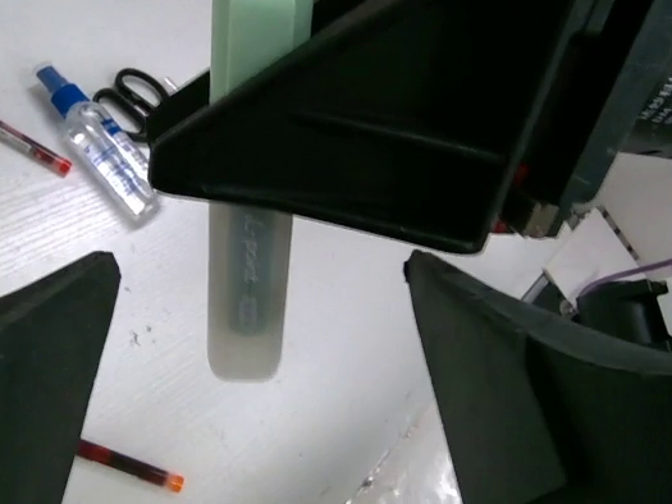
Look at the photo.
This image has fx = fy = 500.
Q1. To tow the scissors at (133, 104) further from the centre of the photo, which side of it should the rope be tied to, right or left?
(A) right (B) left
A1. B

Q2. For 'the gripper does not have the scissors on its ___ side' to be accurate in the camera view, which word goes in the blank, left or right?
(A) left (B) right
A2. B

